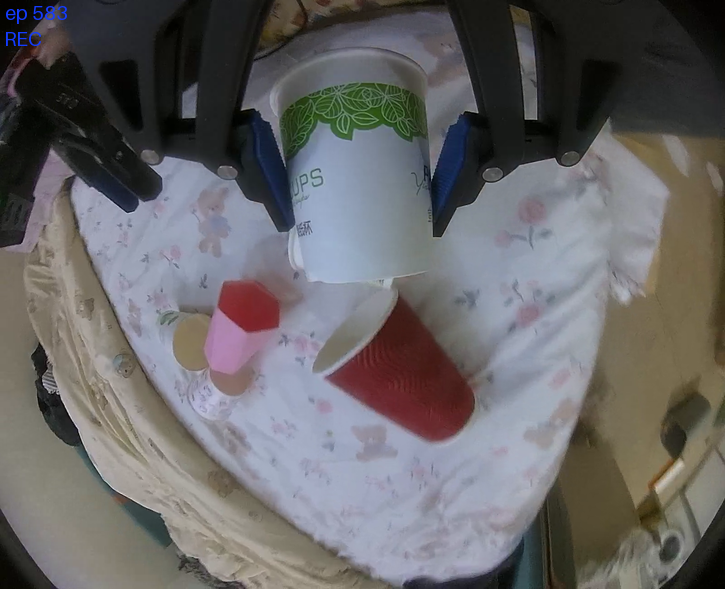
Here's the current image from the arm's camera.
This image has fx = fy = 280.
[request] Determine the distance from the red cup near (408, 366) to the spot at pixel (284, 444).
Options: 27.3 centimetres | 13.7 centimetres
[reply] 27.3 centimetres
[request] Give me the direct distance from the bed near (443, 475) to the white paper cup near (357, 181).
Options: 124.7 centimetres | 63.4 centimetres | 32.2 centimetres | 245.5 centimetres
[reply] 32.2 centimetres
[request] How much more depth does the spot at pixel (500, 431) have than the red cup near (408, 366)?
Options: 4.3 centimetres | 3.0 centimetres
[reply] 4.3 centimetres
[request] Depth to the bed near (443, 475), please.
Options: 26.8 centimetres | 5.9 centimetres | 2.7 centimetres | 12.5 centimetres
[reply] 26.8 centimetres
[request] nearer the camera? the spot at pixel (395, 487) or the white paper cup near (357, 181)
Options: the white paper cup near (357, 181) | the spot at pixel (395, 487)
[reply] the white paper cup near (357, 181)
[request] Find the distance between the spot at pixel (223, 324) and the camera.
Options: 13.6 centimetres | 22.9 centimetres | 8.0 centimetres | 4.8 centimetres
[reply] 22.9 centimetres
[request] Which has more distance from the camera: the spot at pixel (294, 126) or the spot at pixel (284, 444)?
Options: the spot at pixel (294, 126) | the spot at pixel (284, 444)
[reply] the spot at pixel (284, 444)
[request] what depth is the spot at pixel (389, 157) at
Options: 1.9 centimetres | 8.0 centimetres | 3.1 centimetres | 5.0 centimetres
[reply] 8.0 centimetres
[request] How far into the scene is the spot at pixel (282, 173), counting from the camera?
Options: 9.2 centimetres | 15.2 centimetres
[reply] 9.2 centimetres
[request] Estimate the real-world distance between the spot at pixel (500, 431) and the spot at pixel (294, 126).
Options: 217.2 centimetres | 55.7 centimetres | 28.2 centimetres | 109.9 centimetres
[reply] 28.2 centimetres
